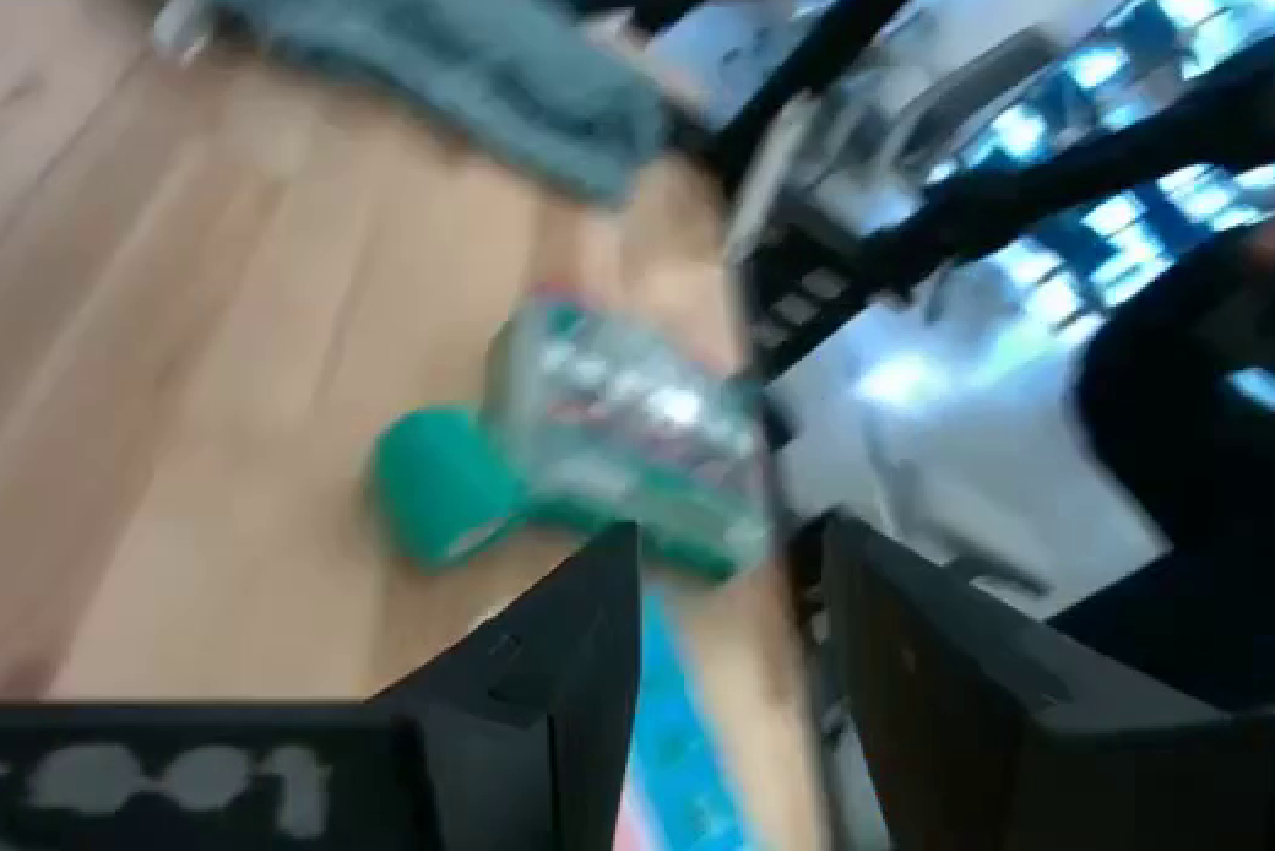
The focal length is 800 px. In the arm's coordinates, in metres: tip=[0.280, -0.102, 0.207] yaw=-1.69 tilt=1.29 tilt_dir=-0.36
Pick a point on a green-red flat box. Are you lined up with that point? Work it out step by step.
Green-red flat box: at (614, 423)
Spot straight below the gripper: below the picture
Offset right in the picture ≈ 0.075 m
Offset up in the picture ≈ 0.214 m
Picture right, in the arm's axes = (cos(yaw), sin(yaw)) = (cos(-1.69), sin(-1.69)) = (-0.119, -0.993)
Picture up, in the arm's axes = (-sin(yaw), cos(yaw)) = (0.993, -0.119)
Move = offset right × picture right + offset up × picture up = 0.075 × (-0.119, -0.993) + 0.214 × (0.993, -0.119) = (0.204, -0.100) m
Target = tip + move = (0.280, -0.102) + (0.204, -0.100) = (0.484, -0.202) m
Length of the move = √(0.204² + (-0.100)²) = 0.227 m
Lined up (within 0.02 m)? 0.227 ≥ 0.02, so no
